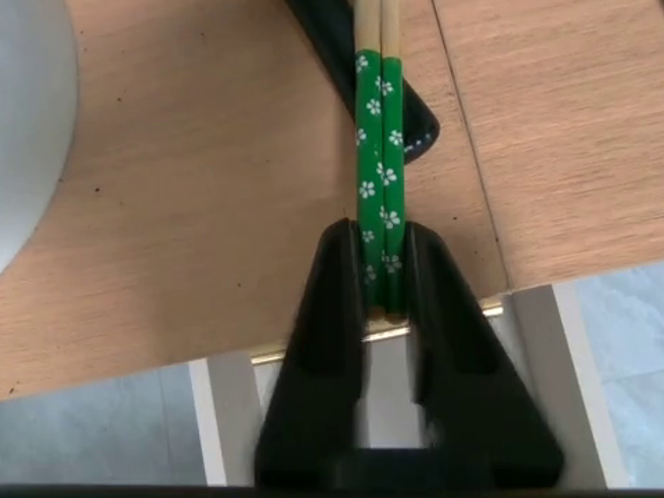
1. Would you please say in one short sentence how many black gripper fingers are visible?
There are two black gripper fingers visible.
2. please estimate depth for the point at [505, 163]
0.126 meters
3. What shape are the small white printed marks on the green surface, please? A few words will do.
Small flowers with petals
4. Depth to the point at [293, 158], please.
0.135 meters
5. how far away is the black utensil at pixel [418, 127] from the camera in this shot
0.127 meters
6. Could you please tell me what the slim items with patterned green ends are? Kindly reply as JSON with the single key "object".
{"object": "chopsticks"}
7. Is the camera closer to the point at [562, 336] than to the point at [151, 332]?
no
